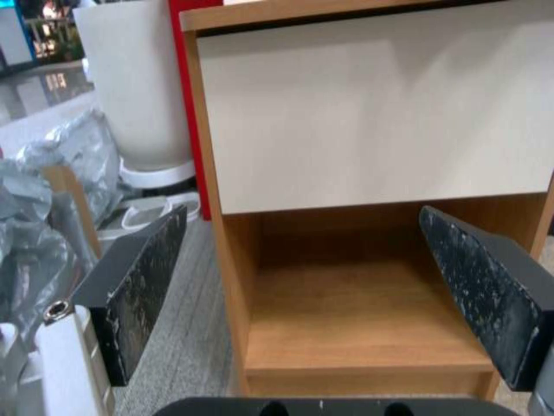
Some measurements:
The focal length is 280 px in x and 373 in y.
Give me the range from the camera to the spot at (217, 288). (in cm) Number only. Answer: 66.1
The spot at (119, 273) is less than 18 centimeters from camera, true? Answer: Yes
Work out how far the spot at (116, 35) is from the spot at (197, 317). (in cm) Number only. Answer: 62.9
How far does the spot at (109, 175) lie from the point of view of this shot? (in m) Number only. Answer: 0.889
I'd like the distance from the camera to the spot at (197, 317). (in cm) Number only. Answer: 60.2
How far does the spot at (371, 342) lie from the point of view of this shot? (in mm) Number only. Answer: 441
